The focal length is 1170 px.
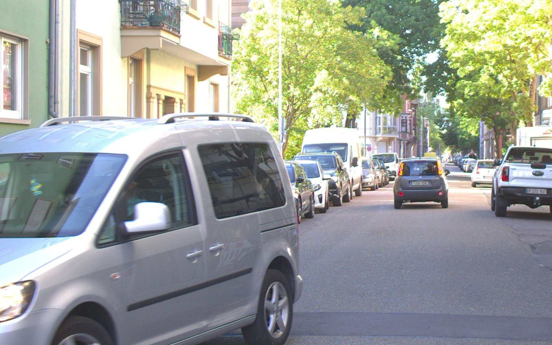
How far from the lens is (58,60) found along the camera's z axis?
23.2 metres

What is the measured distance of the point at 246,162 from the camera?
347 inches

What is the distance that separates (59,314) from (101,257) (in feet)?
1.88

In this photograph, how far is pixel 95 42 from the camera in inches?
1015

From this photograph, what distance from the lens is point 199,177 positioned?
27.0ft

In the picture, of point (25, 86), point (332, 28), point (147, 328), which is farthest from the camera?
point (332, 28)

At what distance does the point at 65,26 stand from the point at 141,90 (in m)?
6.89

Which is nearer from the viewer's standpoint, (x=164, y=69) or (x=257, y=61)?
(x=164, y=69)

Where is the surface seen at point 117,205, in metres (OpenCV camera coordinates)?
(-1.02, 0.21, 7.53)

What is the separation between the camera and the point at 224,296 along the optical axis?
26.8 ft

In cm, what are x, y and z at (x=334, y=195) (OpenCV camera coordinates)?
(164, 63, 3251)

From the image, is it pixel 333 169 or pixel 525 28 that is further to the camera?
pixel 525 28

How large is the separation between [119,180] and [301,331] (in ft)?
6.20

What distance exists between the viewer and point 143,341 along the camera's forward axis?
717cm

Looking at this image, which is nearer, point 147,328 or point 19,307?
point 19,307

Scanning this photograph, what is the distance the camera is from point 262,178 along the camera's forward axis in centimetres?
888

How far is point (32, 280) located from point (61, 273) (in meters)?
0.17

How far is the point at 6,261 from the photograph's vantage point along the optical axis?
22.2 feet

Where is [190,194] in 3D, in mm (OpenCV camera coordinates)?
(-606, 156, 8347)

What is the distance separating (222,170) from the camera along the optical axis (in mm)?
8552

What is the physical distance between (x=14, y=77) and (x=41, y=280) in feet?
51.7

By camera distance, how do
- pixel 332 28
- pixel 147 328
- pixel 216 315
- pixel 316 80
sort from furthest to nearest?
pixel 332 28 → pixel 316 80 → pixel 216 315 → pixel 147 328

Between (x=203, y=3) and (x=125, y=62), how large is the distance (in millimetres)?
4954
